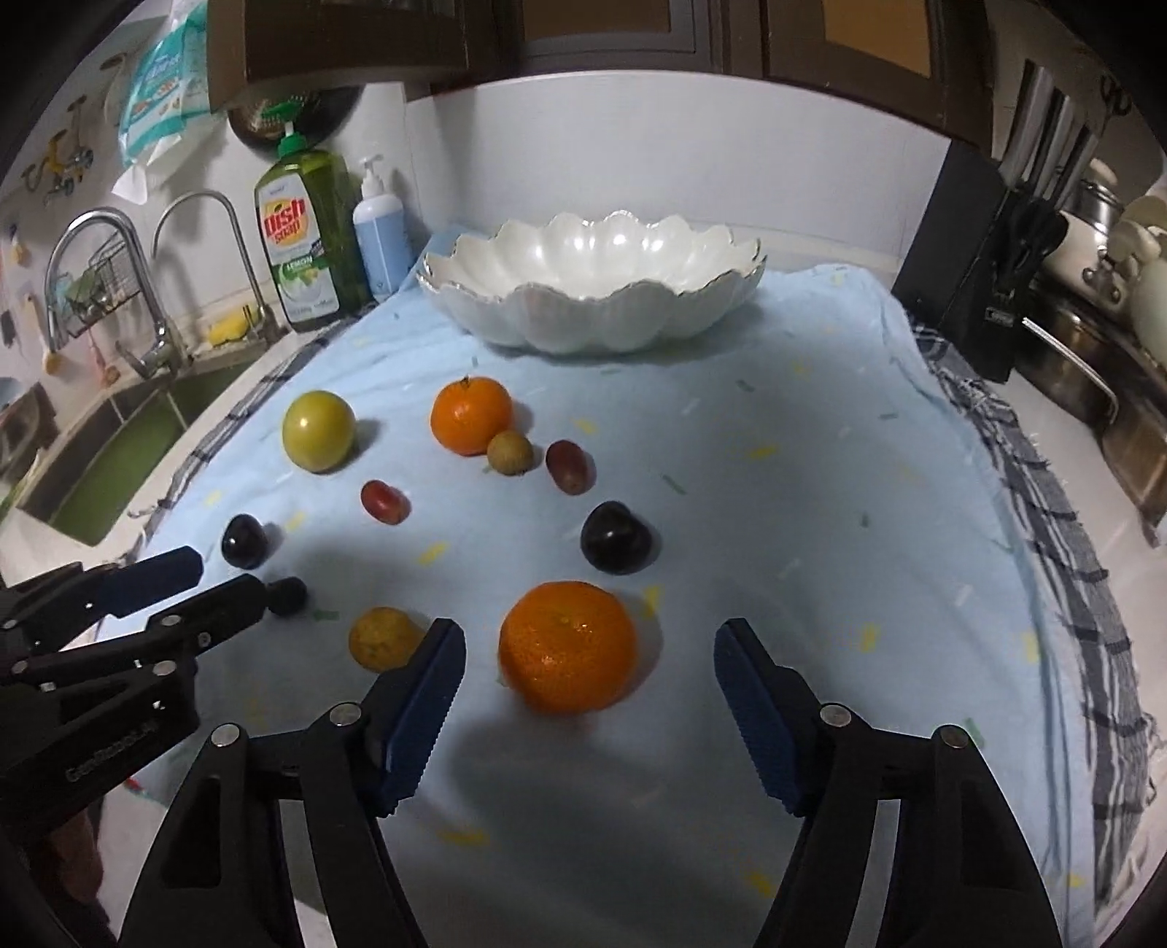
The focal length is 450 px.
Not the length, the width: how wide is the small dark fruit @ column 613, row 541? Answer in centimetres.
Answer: About 2.9 cm, judging by the image.
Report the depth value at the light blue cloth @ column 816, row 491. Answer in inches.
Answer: The depth is 8.0 in.
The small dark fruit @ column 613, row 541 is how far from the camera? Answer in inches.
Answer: It's 6.7 in away.
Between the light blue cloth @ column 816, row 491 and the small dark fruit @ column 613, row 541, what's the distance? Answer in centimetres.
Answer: About 11.1 cm, straight-line.
